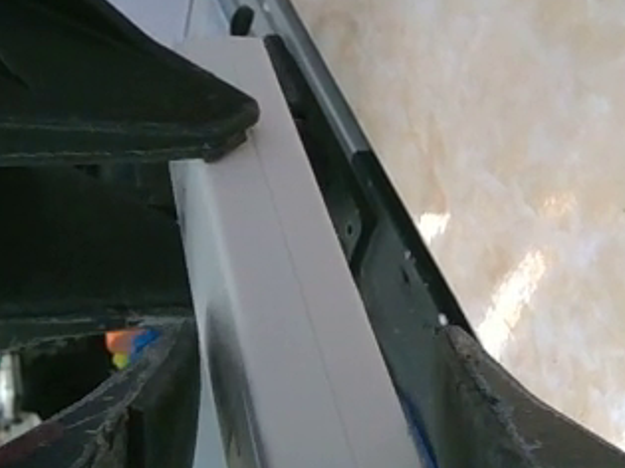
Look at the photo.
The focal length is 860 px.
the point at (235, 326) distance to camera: 0.121 meters
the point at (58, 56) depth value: 0.158 meters
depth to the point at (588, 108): 0.315 meters
